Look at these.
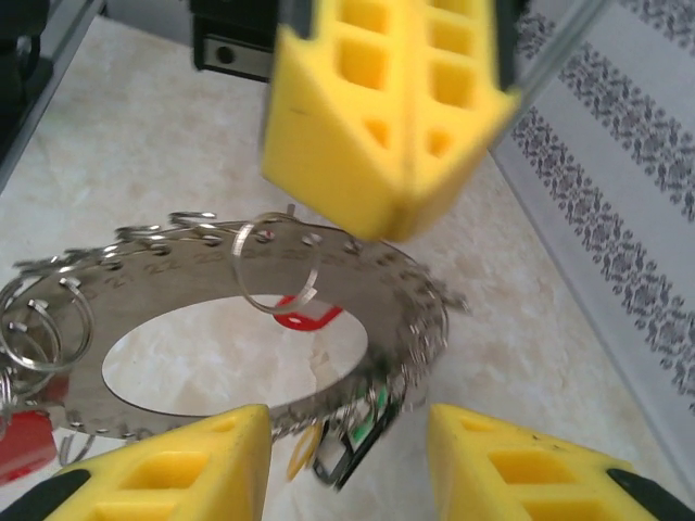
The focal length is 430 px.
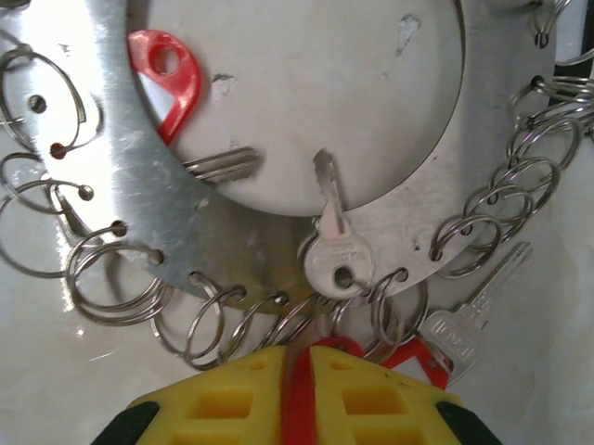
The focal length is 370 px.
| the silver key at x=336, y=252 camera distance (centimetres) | 10 |
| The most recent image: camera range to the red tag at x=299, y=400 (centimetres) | 10 |
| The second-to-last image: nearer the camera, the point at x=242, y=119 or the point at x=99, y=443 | point at x=99, y=443 |
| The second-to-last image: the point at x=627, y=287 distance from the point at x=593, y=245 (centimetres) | 9 |
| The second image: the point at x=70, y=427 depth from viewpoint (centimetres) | 10 |
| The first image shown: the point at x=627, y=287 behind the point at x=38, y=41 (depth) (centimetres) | 17 |
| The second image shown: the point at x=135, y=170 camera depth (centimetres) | 9 |
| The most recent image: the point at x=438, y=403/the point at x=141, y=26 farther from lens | point at x=141, y=26 |
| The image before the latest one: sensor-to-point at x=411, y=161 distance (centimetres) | 8 |
